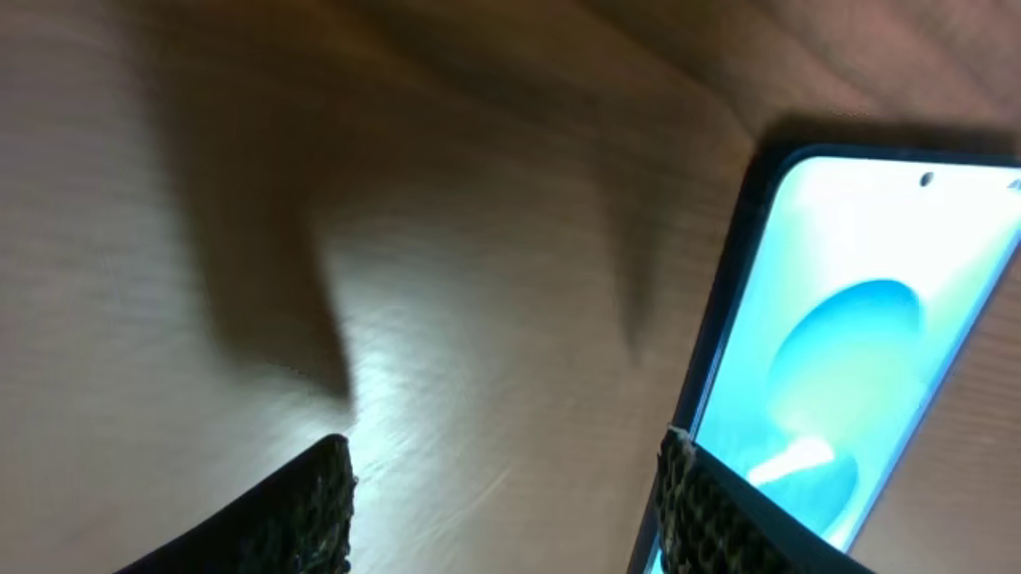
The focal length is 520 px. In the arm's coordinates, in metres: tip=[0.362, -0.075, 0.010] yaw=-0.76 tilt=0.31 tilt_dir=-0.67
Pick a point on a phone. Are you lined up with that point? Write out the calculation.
Phone: at (870, 247)
Going straight down, the gripper lands at: (483, 408)
Error right in the picture ≈ 0.081 m
Error up in the picture ≈ 0.034 m
Picture right, in the arm's axes = (cos(yaw), sin(yaw)) = (cos(-0.76), sin(-0.76)) = (0.725, -0.689)
Picture up, in the arm's axes = (-sin(yaw), cos(yaw)) = (0.689, 0.725)
Move = error right * picture right + error up * picture up = 0.081 * (0.725, -0.689) + 0.034 * (0.689, 0.725) = (0.082, -0.031) m
Target = tip + move = (0.362, -0.075) + (0.082, -0.031) = (0.444, -0.106) m
Distance to move = sqrt(0.082^2 + (-0.031)^2) = 0.088 m
Lined up (within 0.02 m)? 0.088 >= 0.02, so no
